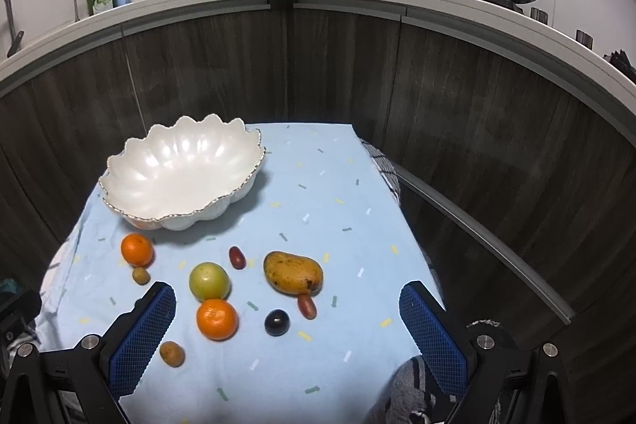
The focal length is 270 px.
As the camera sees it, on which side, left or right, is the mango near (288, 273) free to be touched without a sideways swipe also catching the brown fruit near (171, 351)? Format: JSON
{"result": "right"}

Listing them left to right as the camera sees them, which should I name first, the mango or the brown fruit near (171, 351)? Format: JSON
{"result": "the brown fruit"}

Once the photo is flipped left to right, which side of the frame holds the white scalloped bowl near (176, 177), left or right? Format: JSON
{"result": "right"}

